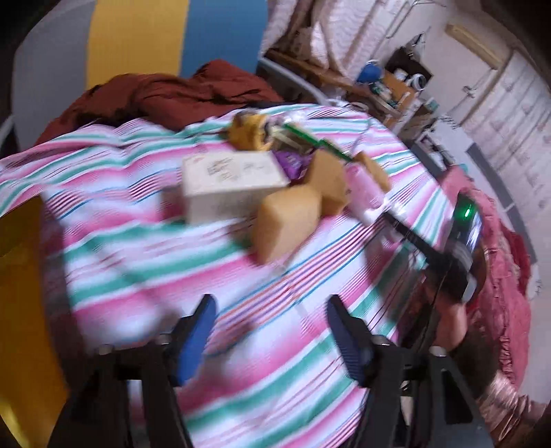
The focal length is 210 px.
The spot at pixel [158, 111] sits 244 millimetres from the camera.
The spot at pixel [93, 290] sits 137 millimetres from the camera.
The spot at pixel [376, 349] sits 69 millimetres from the camera.
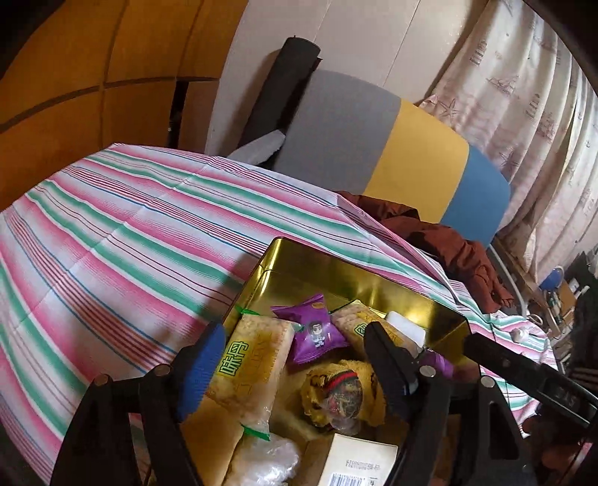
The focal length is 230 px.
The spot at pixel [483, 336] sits 113 millimetres from the camera.
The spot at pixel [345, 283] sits 259 millimetres from the camera.
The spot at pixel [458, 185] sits 778 millimetres from the camera.
